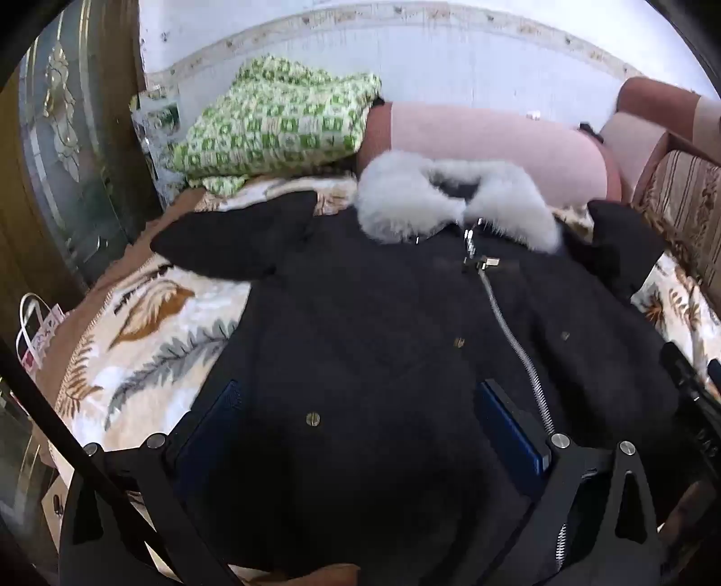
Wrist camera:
- Find the distance between the surface at (191, 231) and the camera.
A: 1.017 meters B: 0.405 meters C: 0.255 meters D: 0.642 meters
- B
- Which is farther from the spot the photo was taken from, the surface at (505, 313) or the surface at (440, 387)?
A: the surface at (440, 387) B: the surface at (505, 313)
- B
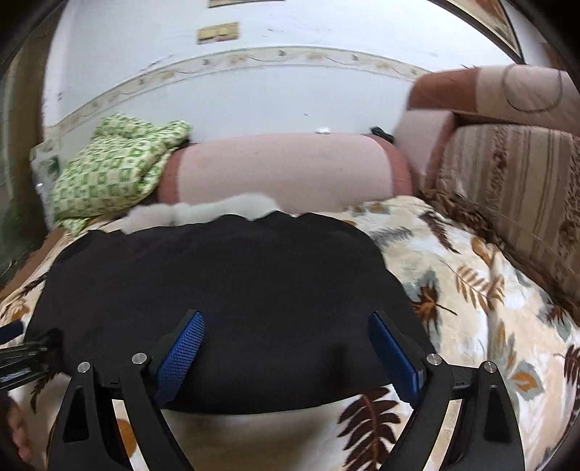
- Find the distance between the surface at (407, 196) and the camera.
A: 0.378 meters B: 0.960 meters C: 1.530 meters D: 0.602 meters
- D
- Which is farther from the spot the photo was taken from, the surface at (291, 325) or the surface at (209, 102)?
A: the surface at (209, 102) B: the surface at (291, 325)
- A
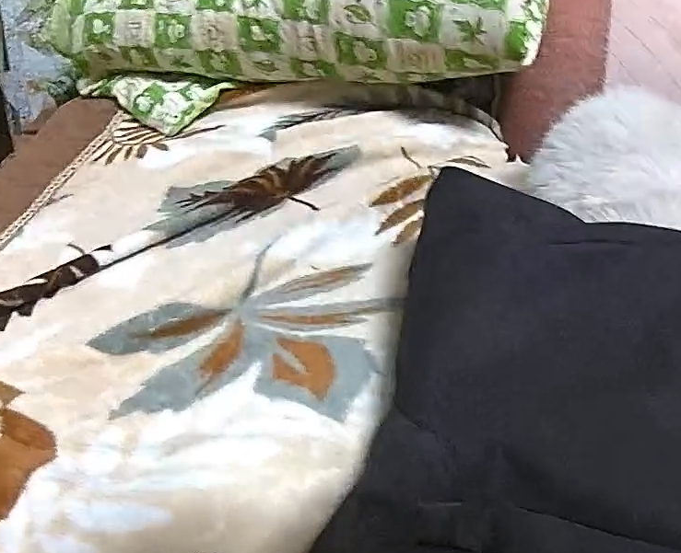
- Find the distance between the surface at (619, 432) and the camera.
A: 0.118 meters B: 0.177 meters C: 0.078 meters
- B
- Which is farther from the spot the photo was taken from, the surface at (137, 450) or the surface at (276, 105)?
A: the surface at (137, 450) B: the surface at (276, 105)
- B
